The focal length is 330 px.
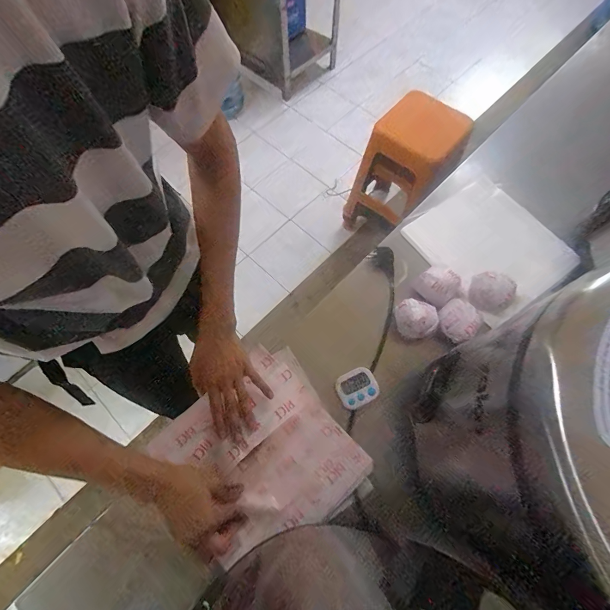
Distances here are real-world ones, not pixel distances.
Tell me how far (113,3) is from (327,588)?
656mm

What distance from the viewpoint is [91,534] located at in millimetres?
507

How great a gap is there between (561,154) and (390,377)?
3.103 feet

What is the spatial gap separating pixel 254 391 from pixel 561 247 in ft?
2.225

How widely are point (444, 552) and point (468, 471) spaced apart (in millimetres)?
111

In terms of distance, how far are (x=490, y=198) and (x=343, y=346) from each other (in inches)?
19.09

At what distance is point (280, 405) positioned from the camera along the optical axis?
1.746 ft

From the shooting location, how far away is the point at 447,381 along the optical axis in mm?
517

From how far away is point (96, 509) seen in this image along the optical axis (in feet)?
1.717

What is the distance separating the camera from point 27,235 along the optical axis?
0.256 metres

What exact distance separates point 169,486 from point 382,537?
1.029 feet

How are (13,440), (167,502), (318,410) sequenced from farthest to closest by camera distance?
(318,410), (167,502), (13,440)

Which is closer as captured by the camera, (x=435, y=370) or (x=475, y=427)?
(x=475, y=427)

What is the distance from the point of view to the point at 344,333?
799mm

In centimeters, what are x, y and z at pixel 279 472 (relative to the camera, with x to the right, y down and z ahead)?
(-4.2, 27.3, 53.3)

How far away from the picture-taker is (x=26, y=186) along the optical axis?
23.4 centimetres

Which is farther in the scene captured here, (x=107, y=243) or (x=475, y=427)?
(x=475, y=427)

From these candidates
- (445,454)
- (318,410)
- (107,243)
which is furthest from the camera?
(318,410)

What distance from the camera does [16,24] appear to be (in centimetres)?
18.5

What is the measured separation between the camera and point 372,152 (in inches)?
52.73

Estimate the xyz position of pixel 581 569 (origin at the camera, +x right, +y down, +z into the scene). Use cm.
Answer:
(31.0, 29.7, 36.8)

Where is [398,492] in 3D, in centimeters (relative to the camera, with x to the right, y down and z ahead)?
(14.4, 29.0, 50.6)

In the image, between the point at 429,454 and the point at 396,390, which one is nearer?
the point at 429,454
